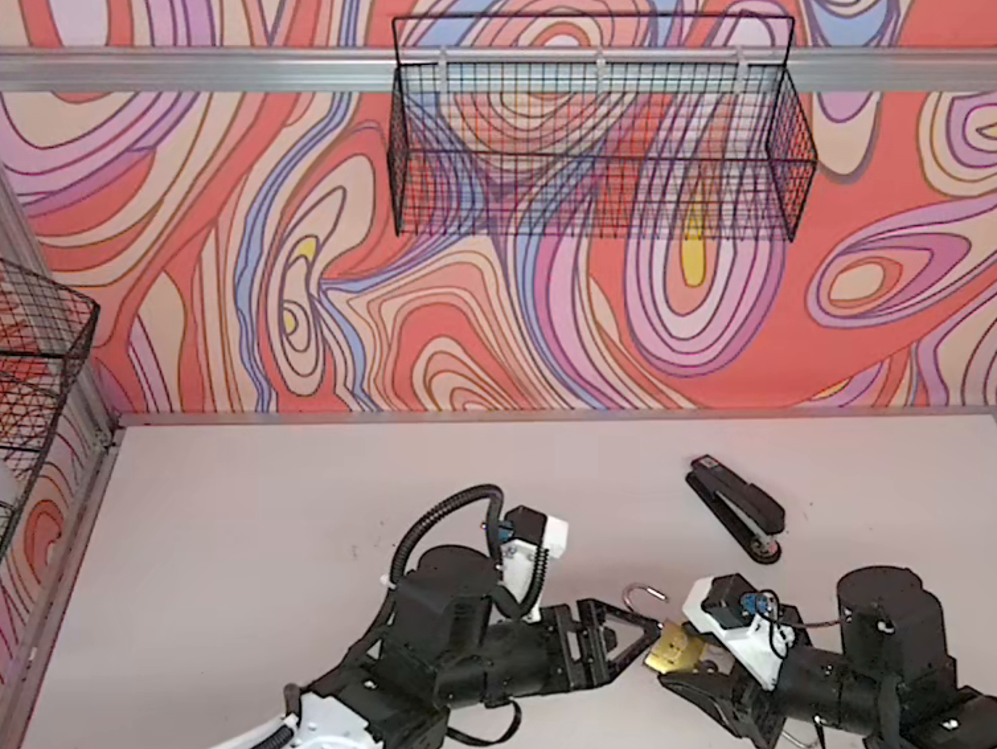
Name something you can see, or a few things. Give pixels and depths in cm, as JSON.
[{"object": "black stapler", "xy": [757, 519], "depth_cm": 108.4}]
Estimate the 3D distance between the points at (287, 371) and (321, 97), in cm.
36.2
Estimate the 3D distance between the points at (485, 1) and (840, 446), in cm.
67.9
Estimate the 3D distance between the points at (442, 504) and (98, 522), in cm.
67.0
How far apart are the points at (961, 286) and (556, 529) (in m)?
0.692
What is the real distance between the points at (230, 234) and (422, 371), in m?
0.281
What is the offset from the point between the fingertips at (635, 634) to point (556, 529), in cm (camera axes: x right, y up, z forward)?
-6.7, 8.7, -2.6
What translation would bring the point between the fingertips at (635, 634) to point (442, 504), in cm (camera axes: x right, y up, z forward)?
-14.6, 10.6, -16.9
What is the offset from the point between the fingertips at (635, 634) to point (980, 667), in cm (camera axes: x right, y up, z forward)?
38.6, -6.2, 21.2
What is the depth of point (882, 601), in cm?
65.2
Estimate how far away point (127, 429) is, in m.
1.249
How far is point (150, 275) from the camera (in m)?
1.120
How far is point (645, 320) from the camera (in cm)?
118.4
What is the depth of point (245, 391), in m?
1.251
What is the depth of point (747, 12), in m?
0.927
